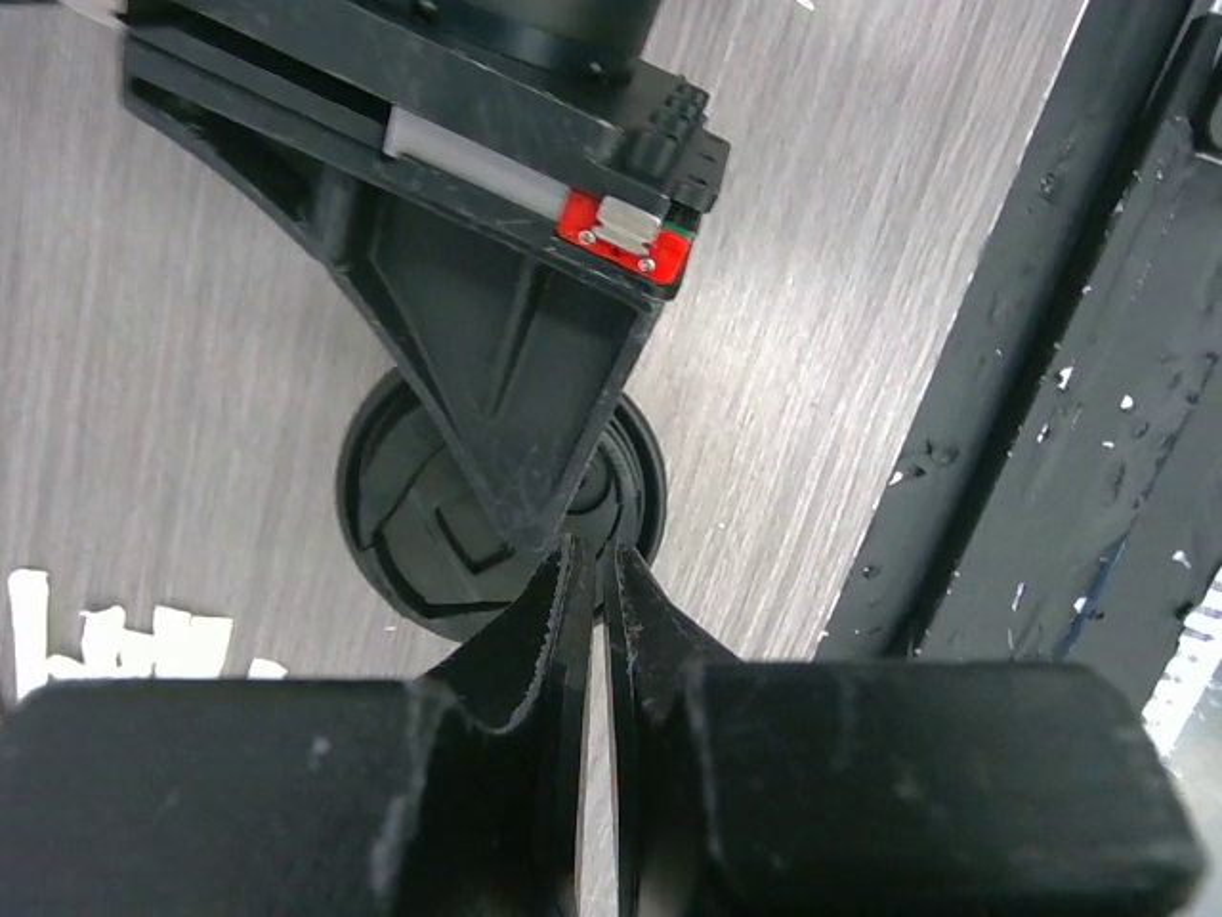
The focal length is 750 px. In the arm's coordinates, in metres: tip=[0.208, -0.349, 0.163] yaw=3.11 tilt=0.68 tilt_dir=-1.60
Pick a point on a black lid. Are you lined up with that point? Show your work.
Black lid: pixel (422, 539)
Spot straight below the gripper: (600, 434)
Gap right in the image ≈ -0.045 m
Gap up in the image ≈ -0.011 m
Image right, in the arm's axes = (cos(yaw), sin(yaw)) = (cos(3.11), sin(3.11)) = (-1.000, 0.032)
Image up, in the arm's axes = (-sin(yaw), cos(yaw)) = (-0.032, -1.000)
Move = gap right × image right + gap up × image up = -0.045 × (-1.000, 0.032) + (-0.011) × (-0.032, -1.000) = (0.045, 0.010) m
Target = tip + move = (0.208, -0.349) + (0.045, 0.010) = (0.253, -0.339) m
Distance to move = √(0.045² + 0.010²) = 0.046 m
Lined up (within 0.02 m)? 0.046 ≥ 0.02, so no
